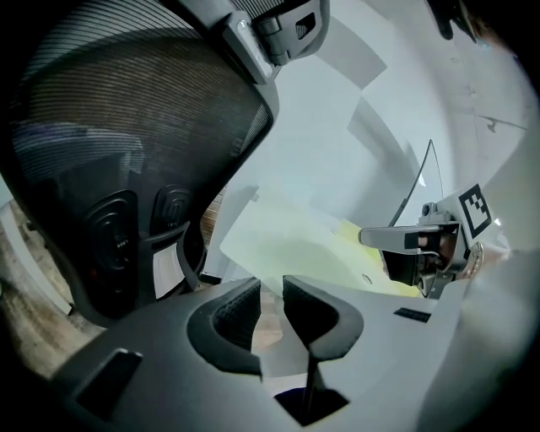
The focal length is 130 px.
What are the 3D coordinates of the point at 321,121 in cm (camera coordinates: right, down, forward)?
(22.8, -41.9, 48.1)

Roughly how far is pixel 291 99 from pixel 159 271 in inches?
28.48

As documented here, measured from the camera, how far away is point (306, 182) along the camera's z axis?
601 millimetres

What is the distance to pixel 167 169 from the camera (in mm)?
197

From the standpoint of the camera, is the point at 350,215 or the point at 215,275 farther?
the point at 350,215

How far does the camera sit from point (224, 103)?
158mm

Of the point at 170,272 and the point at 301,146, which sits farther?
the point at 301,146

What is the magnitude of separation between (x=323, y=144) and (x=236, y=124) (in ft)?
1.520

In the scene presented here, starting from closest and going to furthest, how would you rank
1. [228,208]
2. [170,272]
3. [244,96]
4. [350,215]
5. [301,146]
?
[244,96] < [170,272] < [301,146] < [228,208] < [350,215]

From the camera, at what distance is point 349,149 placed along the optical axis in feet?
2.360

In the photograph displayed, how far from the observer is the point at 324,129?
0.498 m

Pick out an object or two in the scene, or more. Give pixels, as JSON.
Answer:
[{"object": "folder", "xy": [287, 240]}]

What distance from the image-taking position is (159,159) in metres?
0.165

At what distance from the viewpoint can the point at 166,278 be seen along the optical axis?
235mm

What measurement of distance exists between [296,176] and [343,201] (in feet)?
1.743

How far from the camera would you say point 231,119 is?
20.3 centimetres

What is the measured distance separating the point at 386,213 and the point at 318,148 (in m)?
1.093

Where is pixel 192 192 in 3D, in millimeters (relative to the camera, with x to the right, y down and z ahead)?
(-208, -57, 308)
